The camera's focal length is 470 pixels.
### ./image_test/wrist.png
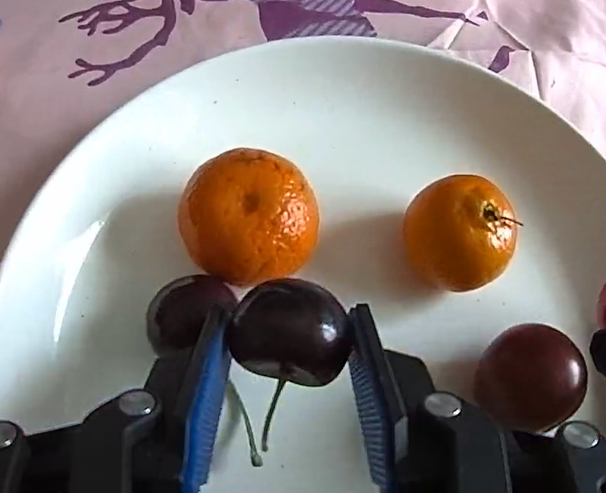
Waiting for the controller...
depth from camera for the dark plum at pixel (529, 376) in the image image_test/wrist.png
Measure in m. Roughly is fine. 0.13 m.
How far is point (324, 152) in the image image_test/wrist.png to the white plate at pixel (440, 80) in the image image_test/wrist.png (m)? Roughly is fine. 0.06 m.
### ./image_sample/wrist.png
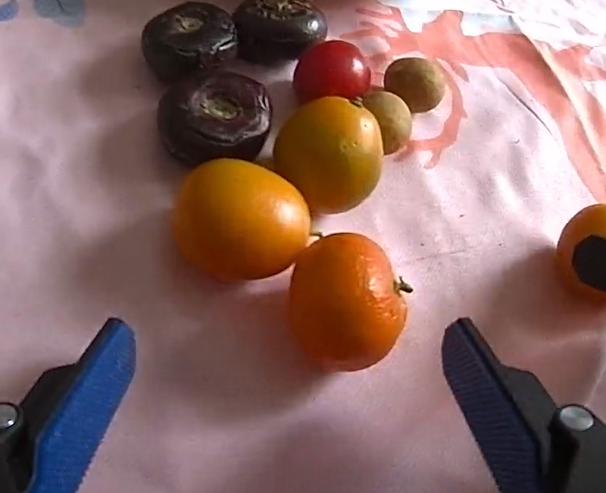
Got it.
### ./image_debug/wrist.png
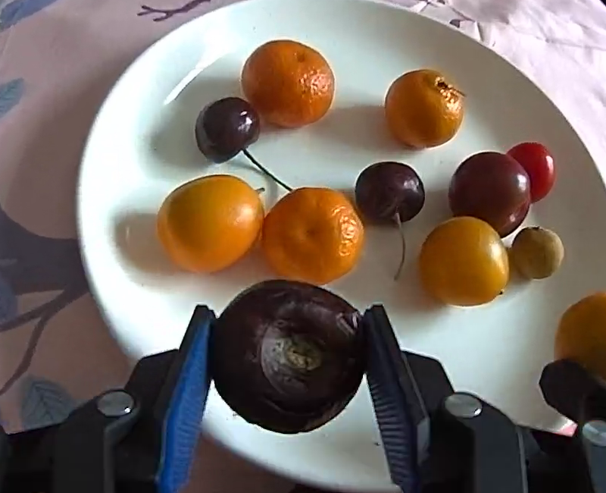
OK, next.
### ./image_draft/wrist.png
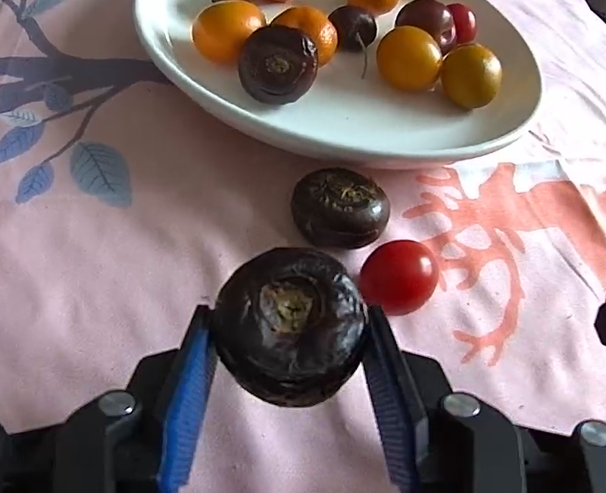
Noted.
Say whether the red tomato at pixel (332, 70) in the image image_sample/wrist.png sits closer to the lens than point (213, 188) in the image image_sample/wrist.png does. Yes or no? No.
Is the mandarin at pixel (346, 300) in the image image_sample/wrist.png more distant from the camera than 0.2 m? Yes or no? No.
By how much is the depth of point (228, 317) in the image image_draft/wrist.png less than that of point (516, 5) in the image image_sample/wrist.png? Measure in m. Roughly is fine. 0.14 m.
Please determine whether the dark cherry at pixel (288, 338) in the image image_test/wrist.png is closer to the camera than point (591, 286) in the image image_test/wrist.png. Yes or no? Yes.
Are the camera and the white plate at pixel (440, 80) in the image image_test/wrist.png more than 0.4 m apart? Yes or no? No.
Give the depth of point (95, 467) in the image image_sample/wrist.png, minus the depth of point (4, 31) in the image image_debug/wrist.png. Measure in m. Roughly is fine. -0.13 m.
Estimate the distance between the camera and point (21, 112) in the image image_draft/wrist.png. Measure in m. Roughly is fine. 0.21 m.
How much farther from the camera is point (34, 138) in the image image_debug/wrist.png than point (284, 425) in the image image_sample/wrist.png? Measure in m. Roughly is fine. 0.08 m.
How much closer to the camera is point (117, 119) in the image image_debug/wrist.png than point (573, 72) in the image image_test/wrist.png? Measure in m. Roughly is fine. 0.04 m.
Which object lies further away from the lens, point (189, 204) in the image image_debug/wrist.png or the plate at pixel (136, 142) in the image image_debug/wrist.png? The plate at pixel (136, 142) in the image image_debug/wrist.png.
